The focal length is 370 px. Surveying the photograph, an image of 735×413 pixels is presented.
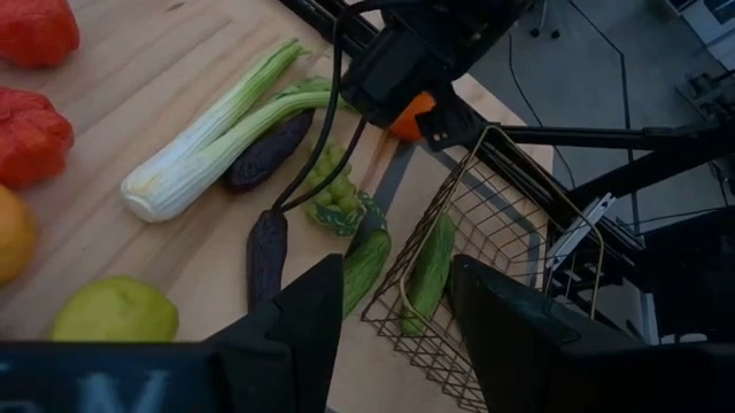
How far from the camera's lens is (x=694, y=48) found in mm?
5220

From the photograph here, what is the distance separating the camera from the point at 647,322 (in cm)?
229.8

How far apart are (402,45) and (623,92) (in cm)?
429.0

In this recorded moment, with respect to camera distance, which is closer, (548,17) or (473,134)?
(473,134)

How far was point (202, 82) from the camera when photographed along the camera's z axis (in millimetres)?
419

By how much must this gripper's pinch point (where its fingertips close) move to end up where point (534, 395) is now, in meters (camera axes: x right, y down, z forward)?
(0.019, 0.013, -0.045)

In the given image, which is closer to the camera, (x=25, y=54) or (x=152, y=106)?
(x=25, y=54)

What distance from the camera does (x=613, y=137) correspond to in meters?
0.520

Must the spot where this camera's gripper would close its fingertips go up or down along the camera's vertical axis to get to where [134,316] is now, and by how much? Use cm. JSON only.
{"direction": "down", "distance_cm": 5.3}

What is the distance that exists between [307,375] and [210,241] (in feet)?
1.061

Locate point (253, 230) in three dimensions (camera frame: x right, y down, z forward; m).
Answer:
(-0.115, 0.020, 0.366)

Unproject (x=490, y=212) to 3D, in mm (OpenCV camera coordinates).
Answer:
(192, 4, 590)

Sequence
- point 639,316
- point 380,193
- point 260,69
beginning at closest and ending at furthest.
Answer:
point 260,69, point 380,193, point 639,316

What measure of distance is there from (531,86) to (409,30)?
278.9 cm

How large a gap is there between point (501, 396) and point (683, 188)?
4.459 m

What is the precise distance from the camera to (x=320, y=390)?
0.261 ft

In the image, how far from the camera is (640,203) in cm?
285.4

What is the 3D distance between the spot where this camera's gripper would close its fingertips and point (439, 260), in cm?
34.6

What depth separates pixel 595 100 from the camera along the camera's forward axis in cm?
318.8

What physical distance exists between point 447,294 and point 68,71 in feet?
1.554

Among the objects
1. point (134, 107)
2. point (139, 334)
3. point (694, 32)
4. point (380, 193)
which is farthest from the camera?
point (694, 32)

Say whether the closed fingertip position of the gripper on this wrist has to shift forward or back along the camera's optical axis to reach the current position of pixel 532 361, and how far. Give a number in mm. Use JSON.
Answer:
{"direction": "back", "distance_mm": 44}

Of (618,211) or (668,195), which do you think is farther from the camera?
(668,195)

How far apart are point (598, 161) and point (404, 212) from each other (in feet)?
9.432

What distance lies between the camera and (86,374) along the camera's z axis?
0.036 metres

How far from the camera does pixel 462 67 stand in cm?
27.7

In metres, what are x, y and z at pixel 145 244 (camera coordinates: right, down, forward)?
(-0.199, 0.031, 0.327)
